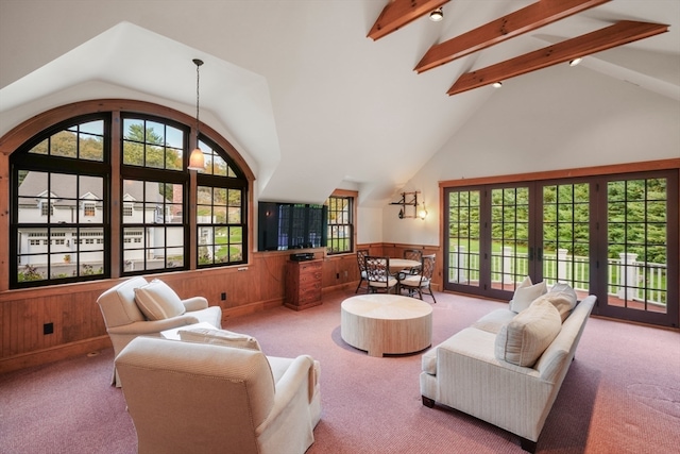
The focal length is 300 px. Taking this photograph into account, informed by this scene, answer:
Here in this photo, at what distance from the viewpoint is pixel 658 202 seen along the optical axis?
4324 mm

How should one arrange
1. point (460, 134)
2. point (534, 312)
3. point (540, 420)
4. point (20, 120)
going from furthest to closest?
1. point (460, 134)
2. point (20, 120)
3. point (534, 312)
4. point (540, 420)

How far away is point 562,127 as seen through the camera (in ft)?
16.4

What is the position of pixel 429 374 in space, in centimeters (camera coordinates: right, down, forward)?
(74, 121, 245)

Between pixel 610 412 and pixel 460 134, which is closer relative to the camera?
pixel 610 412

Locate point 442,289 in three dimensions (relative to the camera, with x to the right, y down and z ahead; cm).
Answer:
(222, 136, 646)

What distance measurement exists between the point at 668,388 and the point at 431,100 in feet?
14.7

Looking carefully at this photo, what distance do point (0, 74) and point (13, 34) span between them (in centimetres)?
37

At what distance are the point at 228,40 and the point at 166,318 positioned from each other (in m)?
2.73

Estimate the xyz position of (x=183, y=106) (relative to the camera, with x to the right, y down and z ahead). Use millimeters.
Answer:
(-2209, -1693, 4195)

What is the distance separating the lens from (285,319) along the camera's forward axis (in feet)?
15.2

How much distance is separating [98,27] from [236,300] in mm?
3705

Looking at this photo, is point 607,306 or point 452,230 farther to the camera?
point 452,230

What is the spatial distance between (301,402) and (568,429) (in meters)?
1.99

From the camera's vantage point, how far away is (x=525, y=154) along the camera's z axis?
5.39 metres

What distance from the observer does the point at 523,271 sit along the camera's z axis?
552cm

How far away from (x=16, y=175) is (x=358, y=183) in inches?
212

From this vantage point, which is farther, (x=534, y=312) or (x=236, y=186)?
(x=236, y=186)

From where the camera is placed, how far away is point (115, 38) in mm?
2652

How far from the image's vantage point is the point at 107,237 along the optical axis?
3672mm

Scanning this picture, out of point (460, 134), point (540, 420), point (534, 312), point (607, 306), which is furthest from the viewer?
point (460, 134)

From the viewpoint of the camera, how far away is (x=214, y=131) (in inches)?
178

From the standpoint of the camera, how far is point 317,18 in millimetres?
2955
